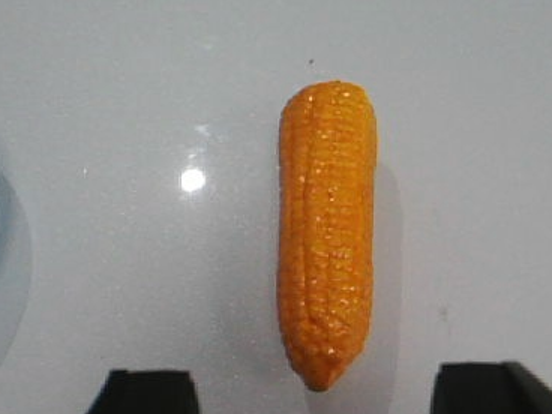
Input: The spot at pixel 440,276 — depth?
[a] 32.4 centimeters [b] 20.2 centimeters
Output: [a] 32.4 centimeters
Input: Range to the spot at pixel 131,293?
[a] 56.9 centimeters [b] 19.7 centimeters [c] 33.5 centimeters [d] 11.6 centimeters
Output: [c] 33.5 centimeters
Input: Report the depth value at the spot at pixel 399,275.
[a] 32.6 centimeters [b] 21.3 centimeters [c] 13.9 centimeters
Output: [a] 32.6 centimeters
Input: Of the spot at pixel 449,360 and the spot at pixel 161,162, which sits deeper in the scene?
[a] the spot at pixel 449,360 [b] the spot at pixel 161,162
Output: [b] the spot at pixel 161,162
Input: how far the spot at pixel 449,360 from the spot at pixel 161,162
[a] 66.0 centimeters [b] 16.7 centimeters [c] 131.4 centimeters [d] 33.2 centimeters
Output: [b] 16.7 centimeters
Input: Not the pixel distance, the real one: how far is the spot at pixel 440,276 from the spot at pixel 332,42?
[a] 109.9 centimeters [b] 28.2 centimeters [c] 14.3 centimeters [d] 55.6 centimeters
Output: [c] 14.3 centimeters
